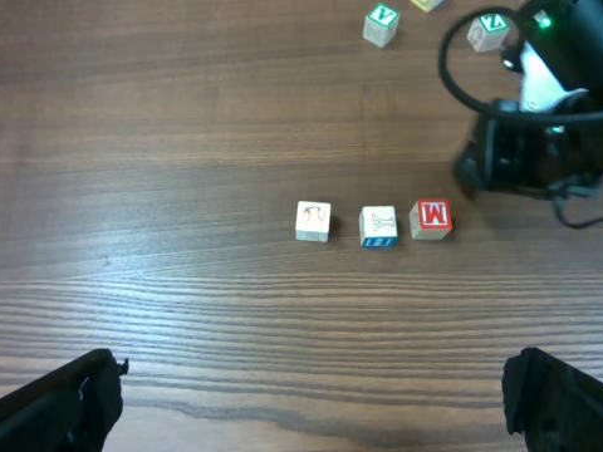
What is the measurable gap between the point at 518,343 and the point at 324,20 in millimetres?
420

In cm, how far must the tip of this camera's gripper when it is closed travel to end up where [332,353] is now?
28.0

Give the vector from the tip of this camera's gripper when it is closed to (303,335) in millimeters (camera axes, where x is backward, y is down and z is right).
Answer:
(-274, 65, -1)

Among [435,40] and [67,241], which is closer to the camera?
[67,241]

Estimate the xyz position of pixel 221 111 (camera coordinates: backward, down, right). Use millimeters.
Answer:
(-454, -127, -88)

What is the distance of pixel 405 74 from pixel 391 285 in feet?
0.818

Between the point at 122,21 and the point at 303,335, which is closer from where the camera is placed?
the point at 303,335

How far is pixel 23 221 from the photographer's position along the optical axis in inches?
16.35

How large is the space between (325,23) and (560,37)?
1.102 ft

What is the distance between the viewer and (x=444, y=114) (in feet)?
1.463

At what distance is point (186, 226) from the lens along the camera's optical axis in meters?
0.407

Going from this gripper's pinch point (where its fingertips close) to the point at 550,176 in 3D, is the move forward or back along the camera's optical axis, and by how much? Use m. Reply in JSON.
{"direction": "forward", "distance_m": 0.192}

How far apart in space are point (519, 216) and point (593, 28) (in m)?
0.231

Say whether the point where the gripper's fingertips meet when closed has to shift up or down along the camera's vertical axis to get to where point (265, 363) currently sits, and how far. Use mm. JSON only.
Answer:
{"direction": "down", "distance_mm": 88}

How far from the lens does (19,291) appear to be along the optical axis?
39.1 centimetres

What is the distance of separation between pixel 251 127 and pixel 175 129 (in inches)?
3.26

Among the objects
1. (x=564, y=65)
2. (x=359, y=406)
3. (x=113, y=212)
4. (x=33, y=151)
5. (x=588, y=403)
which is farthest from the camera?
(x=33, y=151)

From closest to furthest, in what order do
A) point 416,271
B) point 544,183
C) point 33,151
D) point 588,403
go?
1. point 588,403
2. point 544,183
3. point 416,271
4. point 33,151

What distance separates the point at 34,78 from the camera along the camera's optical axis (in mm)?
476

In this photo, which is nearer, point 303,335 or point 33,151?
point 303,335

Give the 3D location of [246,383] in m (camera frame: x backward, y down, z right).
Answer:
(-0.356, 0.137, -0.047)

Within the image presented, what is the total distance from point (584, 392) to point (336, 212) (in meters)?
0.342

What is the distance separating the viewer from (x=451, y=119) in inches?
17.44

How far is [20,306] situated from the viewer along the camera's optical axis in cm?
38.6

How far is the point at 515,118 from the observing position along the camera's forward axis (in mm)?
282

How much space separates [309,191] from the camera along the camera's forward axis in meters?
0.417

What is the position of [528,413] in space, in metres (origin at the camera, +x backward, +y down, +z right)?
(-0.087, 0.042, 0.050)
